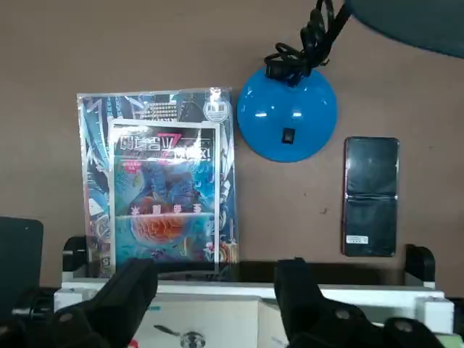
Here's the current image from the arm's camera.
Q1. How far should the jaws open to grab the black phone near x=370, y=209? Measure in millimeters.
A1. 74 millimeters

